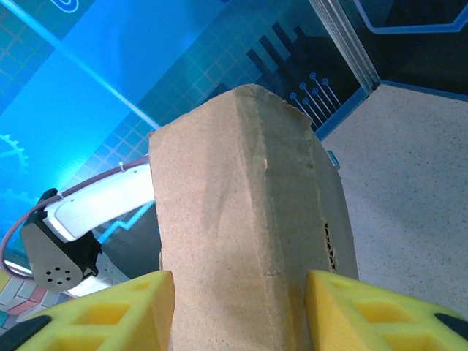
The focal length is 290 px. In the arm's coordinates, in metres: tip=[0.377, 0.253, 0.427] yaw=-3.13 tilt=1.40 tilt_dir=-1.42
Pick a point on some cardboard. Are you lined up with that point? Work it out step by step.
Cardboard: at (249, 190)
Where the gripper would land, going straight down: (239, 285)
Error right in the image ~ 0.016 m
Error up in the image ~ 0.022 m
Image right, in the arm's axes = (cos(yaw), sin(yaw)) = (cos(-3.13), sin(-3.13)) = (-1.000, -0.012)
Image up, in the arm's axes = (-sin(yaw), cos(yaw)) = (0.012, -1.000)
Move = error right * image right + error up * image up = 0.016 * (-1.000, -0.012) + 0.022 * (0.012, -1.000) = (-0.016, -0.022) m
Goal = tip + move = (0.377, 0.253) + (-0.016, -0.022) = (0.361, 0.231) m
Distance to move = sqrt((-0.016)**2 + (-0.022)**2) = 0.027 m
Lined up (within 0.02 m)? 0.027 >= 0.02, so no
